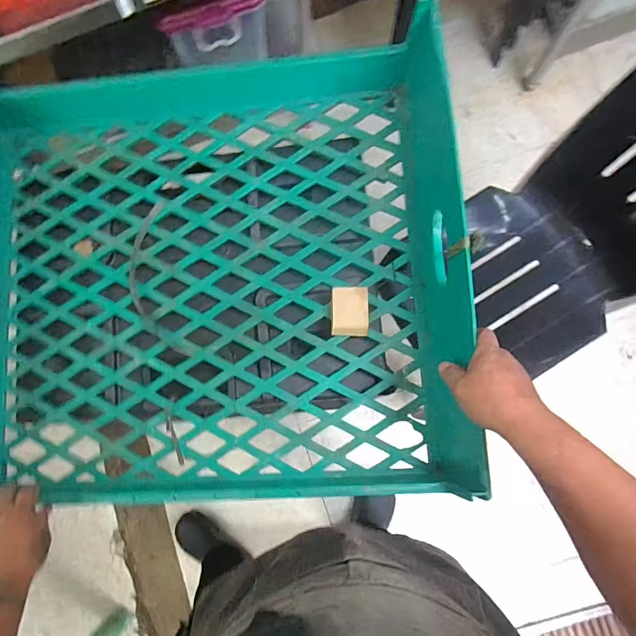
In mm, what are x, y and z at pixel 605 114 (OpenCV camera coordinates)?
(482, -334, 799)

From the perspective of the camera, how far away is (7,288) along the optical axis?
0.634m

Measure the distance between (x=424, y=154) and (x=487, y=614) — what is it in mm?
634

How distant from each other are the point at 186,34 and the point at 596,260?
1062 millimetres

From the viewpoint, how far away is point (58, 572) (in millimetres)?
1025

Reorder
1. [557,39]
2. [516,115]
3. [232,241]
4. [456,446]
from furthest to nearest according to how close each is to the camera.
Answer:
[516,115], [557,39], [232,241], [456,446]

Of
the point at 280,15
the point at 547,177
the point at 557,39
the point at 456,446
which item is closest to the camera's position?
the point at 456,446

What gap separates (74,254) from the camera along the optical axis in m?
0.654

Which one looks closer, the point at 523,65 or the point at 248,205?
the point at 248,205

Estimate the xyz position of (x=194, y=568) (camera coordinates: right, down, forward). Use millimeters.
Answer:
(-375, 761, 1064)

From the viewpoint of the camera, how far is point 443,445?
568mm

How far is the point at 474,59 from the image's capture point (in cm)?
146.2

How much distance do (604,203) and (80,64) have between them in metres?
1.290

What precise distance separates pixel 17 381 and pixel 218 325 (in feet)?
1.188

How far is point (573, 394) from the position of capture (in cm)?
133.1

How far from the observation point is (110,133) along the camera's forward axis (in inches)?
27.77

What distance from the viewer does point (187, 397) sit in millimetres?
592

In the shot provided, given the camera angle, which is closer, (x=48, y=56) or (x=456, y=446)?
(x=456, y=446)

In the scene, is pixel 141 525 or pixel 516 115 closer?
pixel 141 525

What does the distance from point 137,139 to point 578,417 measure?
1.434 meters

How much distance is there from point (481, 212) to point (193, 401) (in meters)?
0.766

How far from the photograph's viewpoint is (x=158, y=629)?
0.985m

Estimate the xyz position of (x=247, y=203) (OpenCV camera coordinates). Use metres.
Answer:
(-0.124, -0.183, 0.686)
